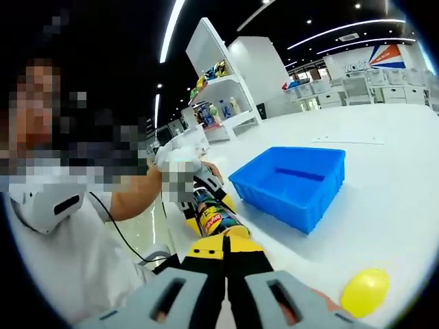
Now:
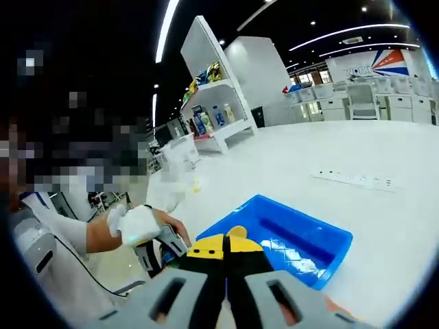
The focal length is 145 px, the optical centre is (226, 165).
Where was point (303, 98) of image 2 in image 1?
[302, 93]
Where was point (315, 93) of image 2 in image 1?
[313, 88]
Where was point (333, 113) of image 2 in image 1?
[331, 106]
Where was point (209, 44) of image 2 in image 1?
[215, 43]
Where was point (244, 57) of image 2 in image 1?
[245, 56]
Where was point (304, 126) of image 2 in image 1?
[304, 114]
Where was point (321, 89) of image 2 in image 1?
[318, 84]
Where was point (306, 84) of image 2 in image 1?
[305, 80]
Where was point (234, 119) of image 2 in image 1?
[240, 111]
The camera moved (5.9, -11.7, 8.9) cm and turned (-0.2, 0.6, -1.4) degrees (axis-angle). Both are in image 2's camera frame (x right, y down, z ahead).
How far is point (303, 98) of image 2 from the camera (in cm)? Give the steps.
Same point in image 1: (302, 93)
Lens distortion: too large to triangulate
Depth ≈ 202.5 cm
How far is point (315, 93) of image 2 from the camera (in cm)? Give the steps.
Same point in image 1: (313, 88)
Lens distortion: too large to triangulate
Depth ≈ 179.6 cm
